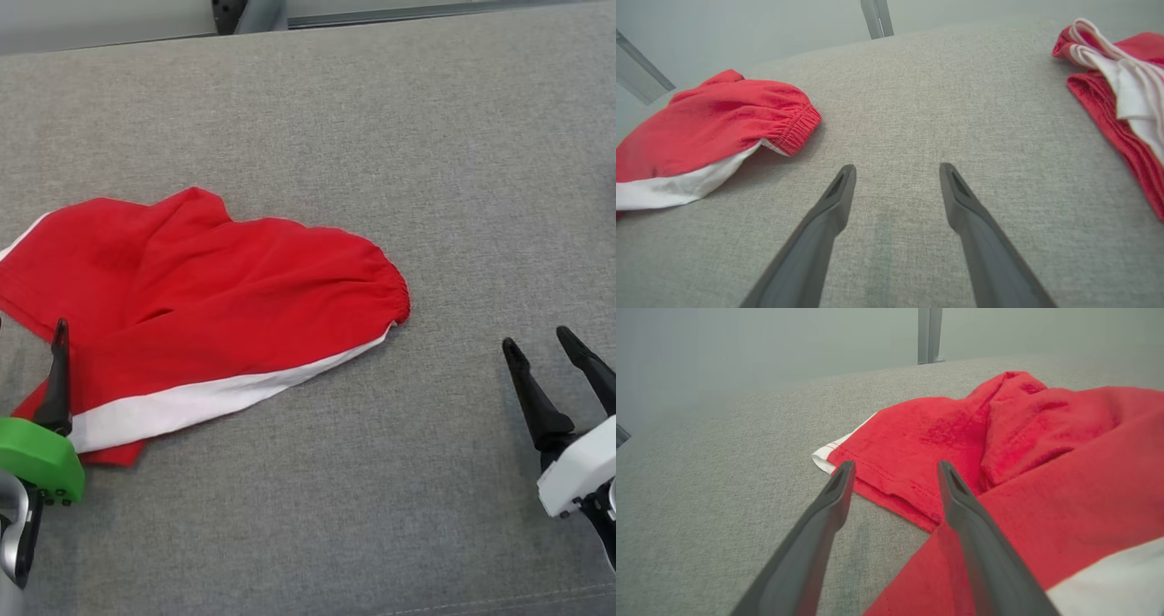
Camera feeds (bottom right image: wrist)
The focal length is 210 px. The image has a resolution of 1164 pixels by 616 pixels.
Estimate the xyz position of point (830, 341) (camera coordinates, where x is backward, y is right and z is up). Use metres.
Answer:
(-0.558, -0.157, 0.307)

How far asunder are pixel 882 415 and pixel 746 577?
6.04 inches

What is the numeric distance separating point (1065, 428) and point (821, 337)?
59.2 cm

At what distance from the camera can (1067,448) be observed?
0.368 feet

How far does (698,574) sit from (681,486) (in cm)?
9.4

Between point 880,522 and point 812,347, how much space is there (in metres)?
0.58

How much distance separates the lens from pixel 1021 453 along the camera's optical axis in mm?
125

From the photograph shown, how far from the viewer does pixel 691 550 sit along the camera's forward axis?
135 millimetres

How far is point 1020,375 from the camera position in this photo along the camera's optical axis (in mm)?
174

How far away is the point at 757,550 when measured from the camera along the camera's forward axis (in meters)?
0.13

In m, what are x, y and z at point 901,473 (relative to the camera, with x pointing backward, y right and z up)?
(-0.157, 0.010, -0.014)

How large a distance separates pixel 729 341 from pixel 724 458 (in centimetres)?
50.6

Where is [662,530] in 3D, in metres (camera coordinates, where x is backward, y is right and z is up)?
(-0.147, -0.169, -0.056)

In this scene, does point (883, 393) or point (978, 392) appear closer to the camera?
point (978, 392)

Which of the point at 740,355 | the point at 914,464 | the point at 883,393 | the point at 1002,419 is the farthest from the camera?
the point at 740,355

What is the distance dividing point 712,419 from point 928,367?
29.7 cm

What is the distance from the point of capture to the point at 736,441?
0.693 feet

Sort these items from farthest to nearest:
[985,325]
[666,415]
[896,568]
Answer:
[985,325] → [666,415] → [896,568]

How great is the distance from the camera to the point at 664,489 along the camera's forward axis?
6.89 inches

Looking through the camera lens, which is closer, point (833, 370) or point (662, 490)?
point (662, 490)

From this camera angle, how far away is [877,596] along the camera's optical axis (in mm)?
110

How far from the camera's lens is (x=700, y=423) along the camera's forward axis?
0.25 meters

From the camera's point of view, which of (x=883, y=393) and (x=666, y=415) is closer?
(x=883, y=393)
